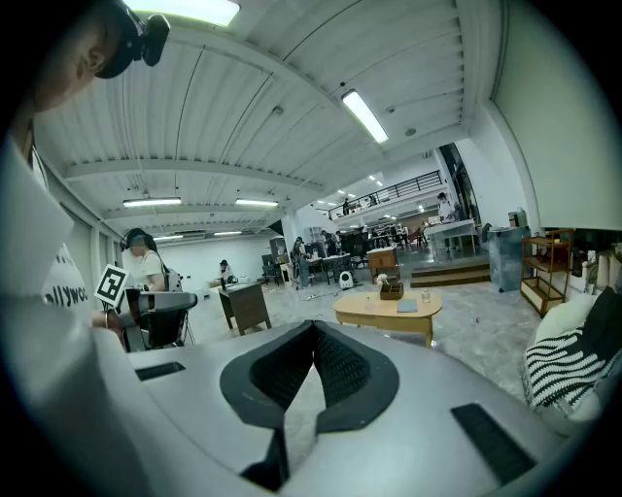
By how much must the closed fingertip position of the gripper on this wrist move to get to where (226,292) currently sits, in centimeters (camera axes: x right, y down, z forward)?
(-111.1, 50.6, 156.8)

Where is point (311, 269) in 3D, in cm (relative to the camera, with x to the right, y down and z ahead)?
(-8.6, 67.8, 485.5)

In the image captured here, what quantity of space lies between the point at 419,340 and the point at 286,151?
325.8cm

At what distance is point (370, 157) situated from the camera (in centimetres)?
290.7

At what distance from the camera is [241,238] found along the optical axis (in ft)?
17.99

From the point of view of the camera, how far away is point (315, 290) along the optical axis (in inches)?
147.09

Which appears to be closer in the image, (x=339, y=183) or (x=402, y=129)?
(x=402, y=129)

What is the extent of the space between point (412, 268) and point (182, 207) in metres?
5.74

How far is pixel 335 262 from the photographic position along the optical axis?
162.35 inches

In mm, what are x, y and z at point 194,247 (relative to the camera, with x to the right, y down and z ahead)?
(-4466, -82, 4591)

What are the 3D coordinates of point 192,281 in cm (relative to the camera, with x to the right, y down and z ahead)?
(-447.8, 117.8, 443.4)

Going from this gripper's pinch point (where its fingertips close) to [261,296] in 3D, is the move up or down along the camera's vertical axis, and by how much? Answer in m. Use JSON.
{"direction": "down", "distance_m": 0.625}

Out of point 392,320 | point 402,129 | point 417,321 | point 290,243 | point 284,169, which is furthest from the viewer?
point 290,243

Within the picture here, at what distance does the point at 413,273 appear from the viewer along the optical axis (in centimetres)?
261.3

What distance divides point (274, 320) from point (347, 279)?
6.266ft

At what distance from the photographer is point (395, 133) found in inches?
82.55

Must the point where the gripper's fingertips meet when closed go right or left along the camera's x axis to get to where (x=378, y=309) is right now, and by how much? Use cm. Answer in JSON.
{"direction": "right", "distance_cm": 55.0}

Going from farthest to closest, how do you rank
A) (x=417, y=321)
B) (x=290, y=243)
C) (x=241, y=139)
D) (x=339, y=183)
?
(x=290, y=243) → (x=339, y=183) → (x=241, y=139) → (x=417, y=321)

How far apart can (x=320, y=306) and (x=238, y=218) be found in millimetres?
4377

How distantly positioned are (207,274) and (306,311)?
4.50 metres

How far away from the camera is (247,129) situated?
1.58 m

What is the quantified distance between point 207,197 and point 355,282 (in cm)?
423.9

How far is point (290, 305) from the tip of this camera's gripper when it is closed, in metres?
3.16

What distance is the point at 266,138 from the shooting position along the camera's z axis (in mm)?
1856

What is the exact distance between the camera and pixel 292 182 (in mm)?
3269

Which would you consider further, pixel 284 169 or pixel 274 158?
pixel 284 169

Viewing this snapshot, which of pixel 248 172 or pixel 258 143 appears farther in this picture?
pixel 248 172
